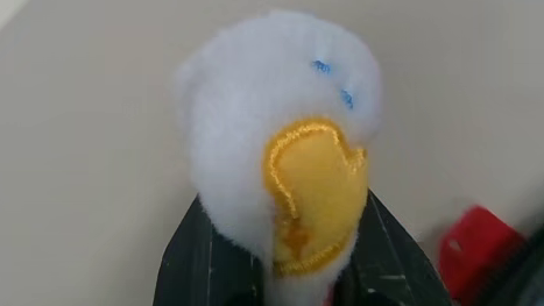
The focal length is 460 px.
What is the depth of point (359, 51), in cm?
7.8
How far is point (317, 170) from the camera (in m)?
0.06
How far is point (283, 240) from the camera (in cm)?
6.4
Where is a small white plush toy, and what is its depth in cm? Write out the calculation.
Pixel: (280, 94)
Edges: (205, 209), (367, 183)
Size in pixels = sqrt((367 - 205)^2 + (209 - 183)^2) = 164 px
Physical size: about 2.4 cm
Distance from the camera = focal length * physical size / size in pixels = 460 * 2.4 / 164 = 6.7 cm
